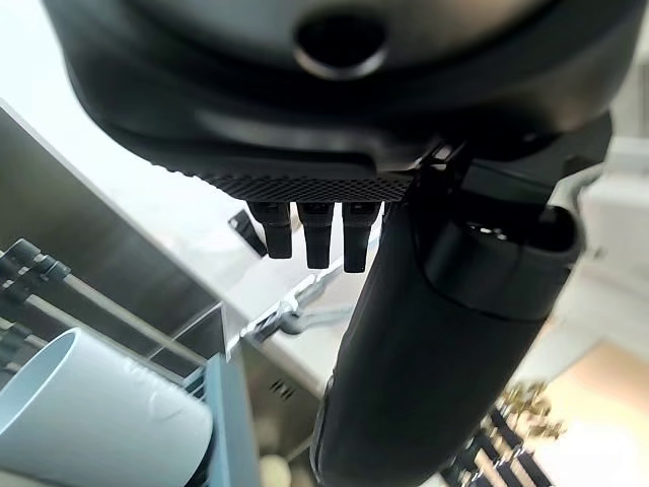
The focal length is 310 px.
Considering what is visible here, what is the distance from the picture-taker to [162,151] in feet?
0.189

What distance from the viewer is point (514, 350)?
5.9 cm

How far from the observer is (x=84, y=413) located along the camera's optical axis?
0.525ft

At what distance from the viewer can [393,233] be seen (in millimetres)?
62

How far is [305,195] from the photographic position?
9.1 cm

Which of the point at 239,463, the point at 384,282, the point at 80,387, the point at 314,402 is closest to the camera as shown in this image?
the point at 384,282

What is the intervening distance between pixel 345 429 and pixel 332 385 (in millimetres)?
13

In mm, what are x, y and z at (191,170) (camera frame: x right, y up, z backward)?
(-30, 18, -64)

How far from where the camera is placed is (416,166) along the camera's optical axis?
0.060 meters

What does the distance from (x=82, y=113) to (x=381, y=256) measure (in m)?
0.555

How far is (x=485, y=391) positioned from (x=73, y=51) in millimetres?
93

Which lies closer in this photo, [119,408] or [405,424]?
[405,424]

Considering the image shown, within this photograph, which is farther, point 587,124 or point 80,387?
point 80,387

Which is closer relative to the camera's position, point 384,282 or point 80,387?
point 384,282

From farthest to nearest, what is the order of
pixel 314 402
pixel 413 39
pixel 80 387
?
1. pixel 314 402
2. pixel 80 387
3. pixel 413 39

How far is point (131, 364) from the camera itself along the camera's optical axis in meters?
0.201

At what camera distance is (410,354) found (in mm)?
64

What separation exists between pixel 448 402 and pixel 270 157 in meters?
0.063

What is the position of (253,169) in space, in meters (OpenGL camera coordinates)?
(-0.017, 0.017, -0.061)

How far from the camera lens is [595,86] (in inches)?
1.70

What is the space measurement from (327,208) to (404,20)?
0.109 metres

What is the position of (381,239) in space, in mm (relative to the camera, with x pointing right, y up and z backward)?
(10, 4, -68)
